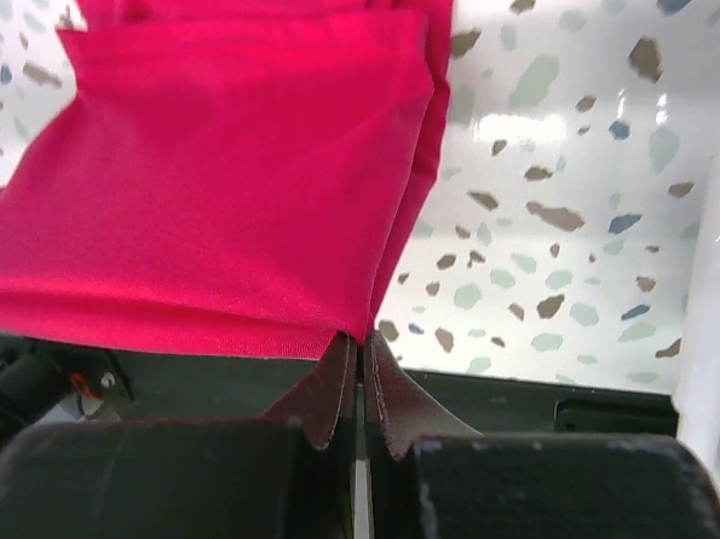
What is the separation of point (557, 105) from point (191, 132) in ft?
0.608

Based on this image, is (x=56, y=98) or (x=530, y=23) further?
(x=56, y=98)

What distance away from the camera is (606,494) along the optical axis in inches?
1.18

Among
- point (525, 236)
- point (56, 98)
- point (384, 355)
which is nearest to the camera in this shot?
point (384, 355)

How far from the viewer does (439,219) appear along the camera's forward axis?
28.2 cm

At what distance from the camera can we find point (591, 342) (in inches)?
11.40

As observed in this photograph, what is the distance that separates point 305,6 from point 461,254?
158 millimetres

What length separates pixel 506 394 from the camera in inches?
13.06

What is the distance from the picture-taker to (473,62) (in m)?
0.232

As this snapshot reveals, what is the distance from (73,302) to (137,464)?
0.583ft

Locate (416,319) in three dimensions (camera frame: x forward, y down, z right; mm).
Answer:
(327, 35, 39)

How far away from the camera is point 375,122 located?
230mm

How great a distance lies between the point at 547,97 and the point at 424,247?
4.26 inches

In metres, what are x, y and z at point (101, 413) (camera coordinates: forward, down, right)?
(0.533, 0.164, -0.293)

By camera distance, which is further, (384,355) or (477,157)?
(477,157)

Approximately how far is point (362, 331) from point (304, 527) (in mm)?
93

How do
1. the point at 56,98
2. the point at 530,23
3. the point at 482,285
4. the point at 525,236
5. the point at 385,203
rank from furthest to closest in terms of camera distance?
the point at 56,98 > the point at 482,285 > the point at 525,236 > the point at 530,23 > the point at 385,203

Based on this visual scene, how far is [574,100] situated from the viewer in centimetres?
22.6

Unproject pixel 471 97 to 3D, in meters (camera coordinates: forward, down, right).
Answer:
(0.241, -0.087, 0.056)

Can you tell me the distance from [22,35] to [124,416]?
381mm

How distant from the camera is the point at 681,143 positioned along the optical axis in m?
0.220

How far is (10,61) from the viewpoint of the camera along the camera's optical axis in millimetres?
329

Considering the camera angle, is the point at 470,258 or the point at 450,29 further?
the point at 470,258
